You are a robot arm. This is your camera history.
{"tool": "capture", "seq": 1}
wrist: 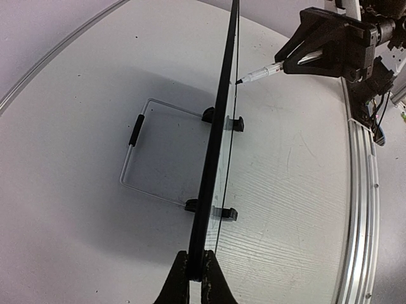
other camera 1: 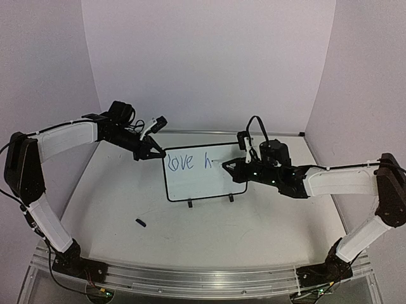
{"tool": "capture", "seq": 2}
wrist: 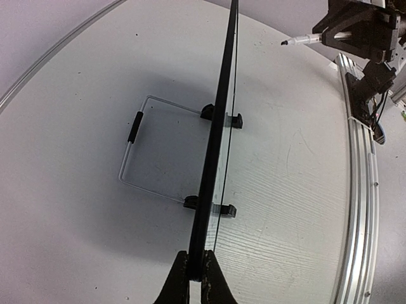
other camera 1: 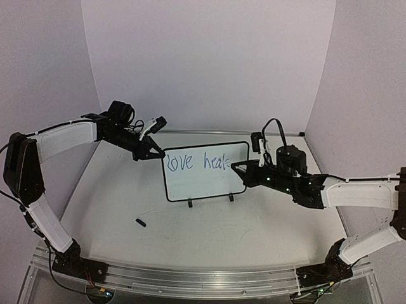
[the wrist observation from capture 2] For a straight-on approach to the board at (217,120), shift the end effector 0.9 centimetres right and 5.5 centimetres up.
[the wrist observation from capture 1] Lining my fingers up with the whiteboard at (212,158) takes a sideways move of 0.6 centimetres right.
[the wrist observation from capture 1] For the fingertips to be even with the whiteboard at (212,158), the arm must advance 1.9 centimetres.
